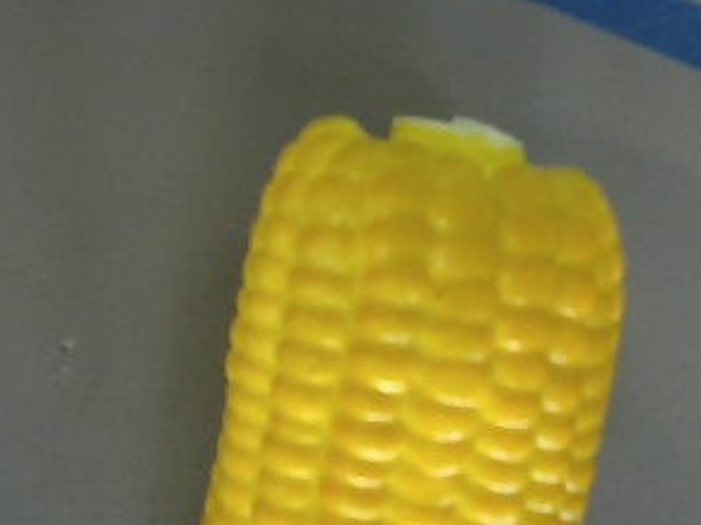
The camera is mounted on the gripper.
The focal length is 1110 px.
Is the surface at [391, 184] located more distant from the camera compared to the surface at [444, 90]? (yes/no)
no
Under 30 cm from the camera, the surface at [675, 314]? (yes/no)
yes
So how far away from us is the surface at [637, 379] in this picture, in centimeters?
18.7
Is the surface at [646, 290] nearer to the camera than the surface at [97, 107], or the other way round?
surface at [97, 107]
